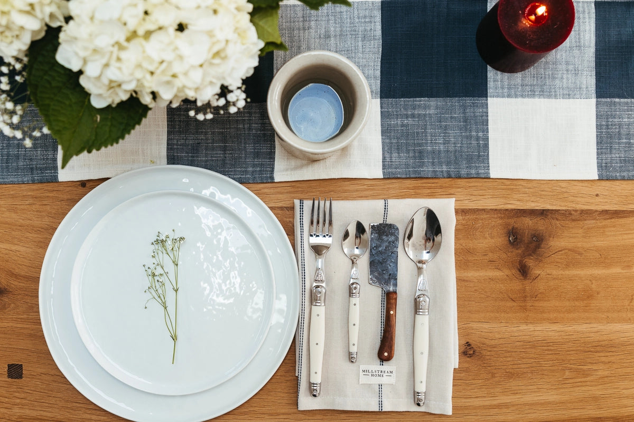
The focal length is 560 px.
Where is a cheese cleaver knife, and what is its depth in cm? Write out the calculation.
Pixel: (384, 278)
Endpoints: (382, 222), (389, 359)
Span in pixels = sqrt((389 - 382)^2 + (359 - 222)^2) = 137 px
True span: about 15.2 cm
Distance from the camera = focal length * true span / span in pixels = 560 * 15.2 / 137 = 62.1 cm
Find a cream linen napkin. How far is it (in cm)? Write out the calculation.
Pixel: (373, 314)
Endpoints: (374, 200), (380, 409)
Span in pixels = sqrt((380 - 374)^2 + (409 - 200)^2) = 209 px
True span: about 23.3 cm
Distance from the camera = focal length * true span / span in pixels = 560 * 23.3 / 209 = 62.4 cm
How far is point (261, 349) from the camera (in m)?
0.615
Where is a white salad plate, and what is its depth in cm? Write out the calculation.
Pixel: (202, 298)
Endpoints: (80, 251), (264, 335)
Span in pixels = sqrt((264 - 80)^2 + (335 - 251)^2) = 202 px
True span: about 22.3 cm
Distance from the camera = focal length * true span / span in pixels = 560 * 22.3 / 202 = 61.8 cm
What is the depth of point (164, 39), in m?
0.421
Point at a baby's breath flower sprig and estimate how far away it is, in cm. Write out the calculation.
Pixel: (161, 276)
Endpoints: (159, 231), (172, 363)
Span in pixels = sqrt((172 - 159)^2 + (363 - 231)^2) = 133 px
True span: about 14.6 cm
Distance from the camera = focal length * true span / span in pixels = 560 * 14.6 / 133 = 61.5 cm
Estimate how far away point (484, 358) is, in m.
0.643
